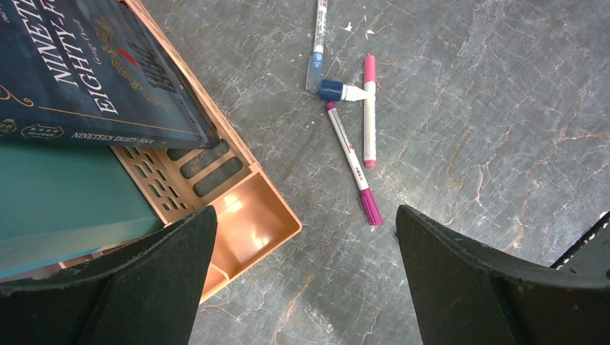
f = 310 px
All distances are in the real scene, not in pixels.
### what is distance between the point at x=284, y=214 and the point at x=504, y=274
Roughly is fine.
Approx. 27 centimeters.

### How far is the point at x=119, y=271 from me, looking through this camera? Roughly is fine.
Approx. 8 centimeters.

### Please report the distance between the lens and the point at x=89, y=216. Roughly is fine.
Approx. 17 centimeters.

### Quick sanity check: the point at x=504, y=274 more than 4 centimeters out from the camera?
Yes.

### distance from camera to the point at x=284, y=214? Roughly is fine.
Approx. 33 centimeters.

